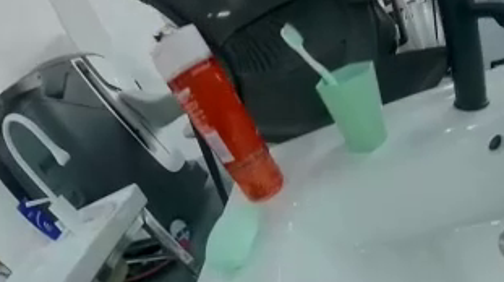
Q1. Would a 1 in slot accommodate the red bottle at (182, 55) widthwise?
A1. no

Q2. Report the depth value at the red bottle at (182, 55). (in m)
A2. about 0.210 m

